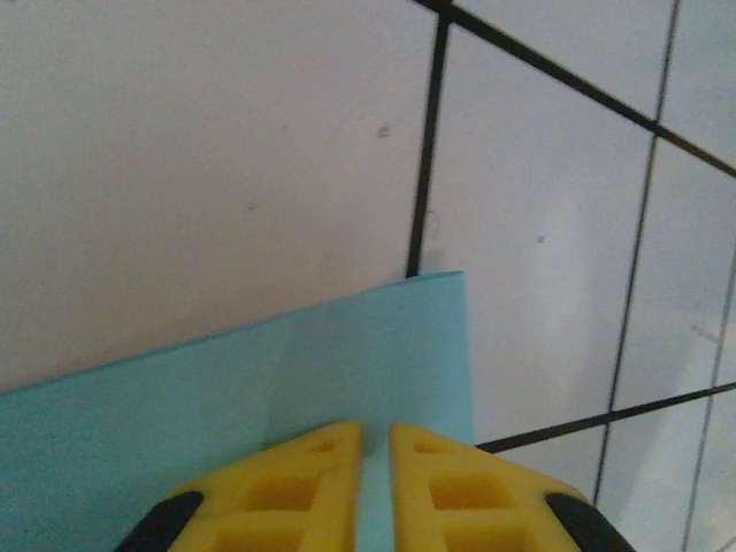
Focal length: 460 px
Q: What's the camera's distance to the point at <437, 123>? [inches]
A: The point at <437, 123> sits 3.8 inches from the camera.
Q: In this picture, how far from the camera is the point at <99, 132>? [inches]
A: The point at <99, 132> lies at roughly 2.4 inches from the camera.
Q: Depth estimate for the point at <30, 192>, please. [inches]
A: The distance between the lens and the point at <30, 192> is 2.3 inches.
